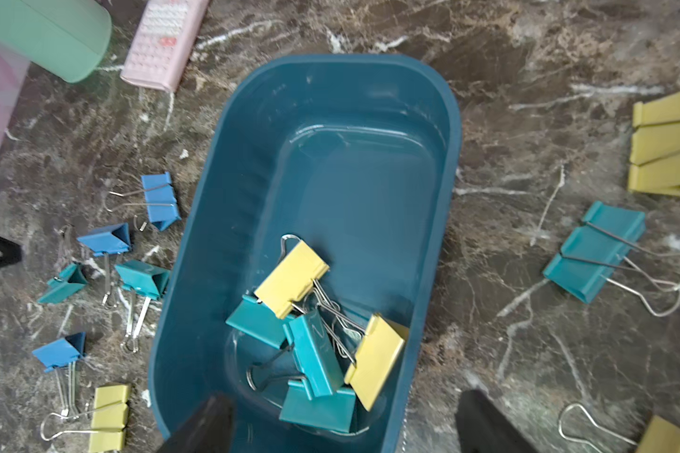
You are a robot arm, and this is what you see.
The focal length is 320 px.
- Turning the picture 90 degrees anticlockwise into portrait, which half would hold the pink calculator, the bottom or top?
- bottom
- Which half of the picture would contain the teal binder clip located at <68, 282>, left or right, after a flip that keeps the top and bottom edges where they are?
- right
- To switch this shot from landscape to portrait, suppose you rotate it a quarter turn to the left, counterclockwise. Would the teal binder clip located at <68, 282> then sit below or above the yellow clip located at <379, 350>?
- below
- Packing a shelf left to right in the order shown in the photo, does the pink calculator go in before or after the yellow clip located at <379, 350>?
- before
- With scissors working down from the picture's top, which of the teal binder clip located at <68, 282> or the pink calculator do they reach first?
- the pink calculator
- At a constant speed, which of the pink calculator or the yellow clip located at <379, 350> would the camera reach sooner if heading straight for it?
- the yellow clip
